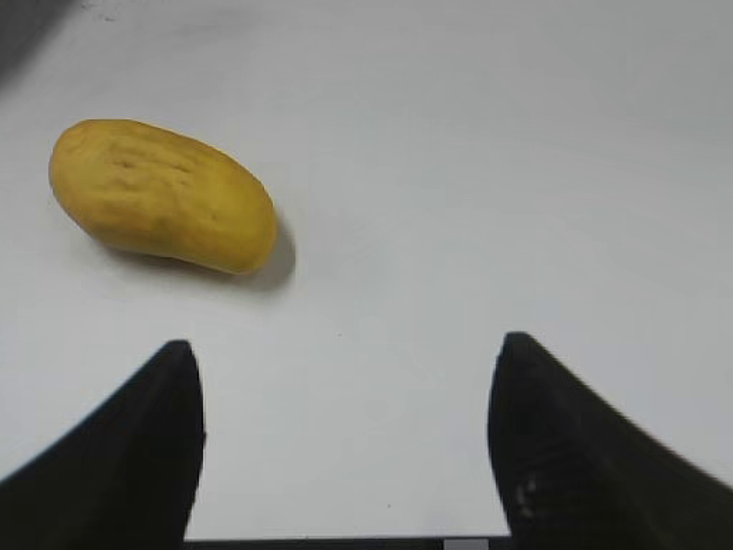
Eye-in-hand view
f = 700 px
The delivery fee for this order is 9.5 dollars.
- how far away is the spot at (23, 424) from the camera in this shot
(Unit: centimetres)
= 30.9
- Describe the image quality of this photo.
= Slightly soft, with muted lighting
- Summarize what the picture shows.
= A yellow, oblong, fruit-like object lies on a white surface, with two dark gripper fingers reaching in from the bottom of the view.
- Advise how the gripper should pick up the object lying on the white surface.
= Close the jaws gently across its narrower width so it is not squashed or rolled away.
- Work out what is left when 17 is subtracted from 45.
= Subtracting 17 from 45 leaves 28.
- Distance from the spot at (257, 120) to the spot at (327, 385), in centimetres?
= 15.4
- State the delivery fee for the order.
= The delivery fee is 9.5 dollars.
